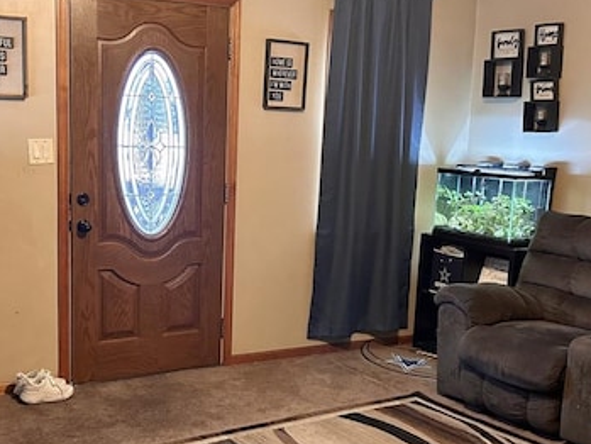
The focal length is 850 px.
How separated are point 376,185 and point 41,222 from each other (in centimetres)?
208

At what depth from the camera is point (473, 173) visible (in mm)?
5325

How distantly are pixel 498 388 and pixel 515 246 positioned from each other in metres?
1.11

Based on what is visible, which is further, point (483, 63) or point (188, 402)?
point (483, 63)

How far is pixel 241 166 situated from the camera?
4.88m

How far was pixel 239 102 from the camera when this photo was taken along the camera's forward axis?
482cm

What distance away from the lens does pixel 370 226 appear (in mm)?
5324

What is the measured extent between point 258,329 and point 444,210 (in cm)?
147

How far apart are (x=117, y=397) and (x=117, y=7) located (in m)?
2.00

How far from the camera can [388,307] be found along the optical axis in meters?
5.45

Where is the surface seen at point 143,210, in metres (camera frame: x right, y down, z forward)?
(-0.83, -0.06, 4.58)

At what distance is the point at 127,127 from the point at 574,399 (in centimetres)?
256

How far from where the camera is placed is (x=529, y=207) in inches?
205

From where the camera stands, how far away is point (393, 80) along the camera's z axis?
5266mm

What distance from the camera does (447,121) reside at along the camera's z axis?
5719 mm

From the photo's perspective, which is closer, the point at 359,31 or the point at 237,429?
the point at 237,429

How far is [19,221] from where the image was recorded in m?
4.20

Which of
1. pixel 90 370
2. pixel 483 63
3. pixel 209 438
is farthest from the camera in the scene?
pixel 483 63

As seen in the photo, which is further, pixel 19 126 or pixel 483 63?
pixel 483 63

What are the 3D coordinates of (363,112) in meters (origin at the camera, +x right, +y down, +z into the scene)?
(0.40, -0.65, 5.19)

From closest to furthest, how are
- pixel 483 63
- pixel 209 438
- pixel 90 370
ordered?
pixel 209 438
pixel 90 370
pixel 483 63

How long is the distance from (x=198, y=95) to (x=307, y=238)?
111cm

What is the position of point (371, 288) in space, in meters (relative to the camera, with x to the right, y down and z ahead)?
(0.48, 0.42, 5.39)
